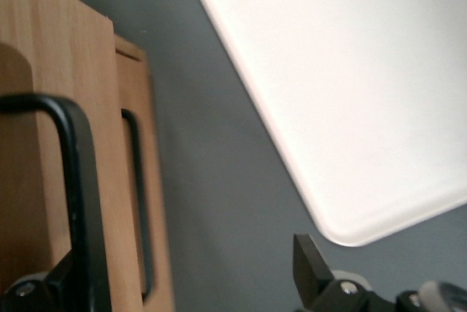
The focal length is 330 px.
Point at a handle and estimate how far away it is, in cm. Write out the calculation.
Location: (128, 115)
Opposite edges: (129, 110), (149, 292)
Size in the image = √((149 - 129)² + (292 - 110)²) = 183 px
True size ≈ 15.5 cm
Depth = focal length × true size / size in the image = 330 × 15.5 / 183 = 28.0 cm
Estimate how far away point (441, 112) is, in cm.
33.7
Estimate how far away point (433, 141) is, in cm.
33.9
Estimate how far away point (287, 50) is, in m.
0.364
